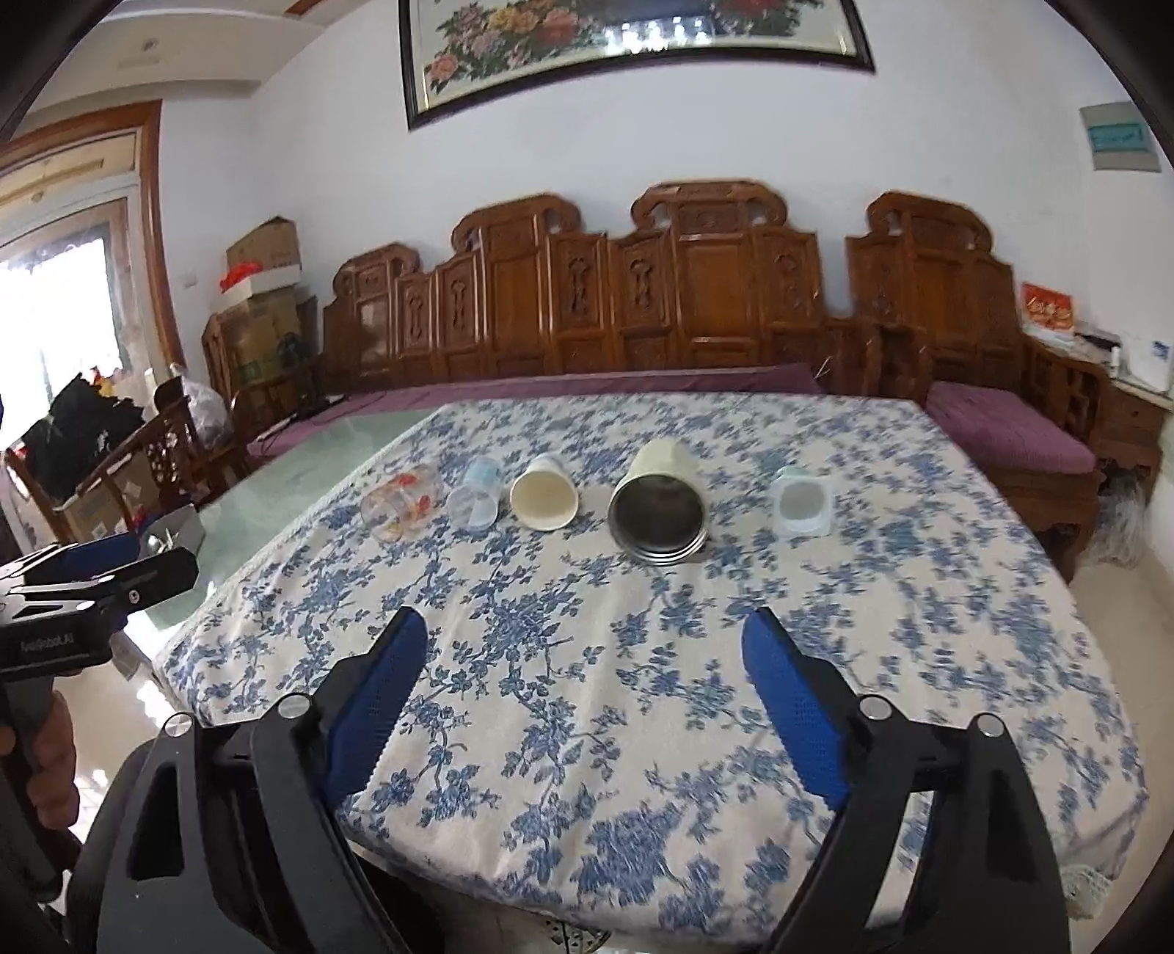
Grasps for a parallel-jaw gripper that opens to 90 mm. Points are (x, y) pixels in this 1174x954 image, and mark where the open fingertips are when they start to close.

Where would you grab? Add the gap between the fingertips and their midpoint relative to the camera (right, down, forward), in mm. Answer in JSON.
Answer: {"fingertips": [[762, 506], [842, 506]], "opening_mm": 86, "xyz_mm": [216, 11, 412]}

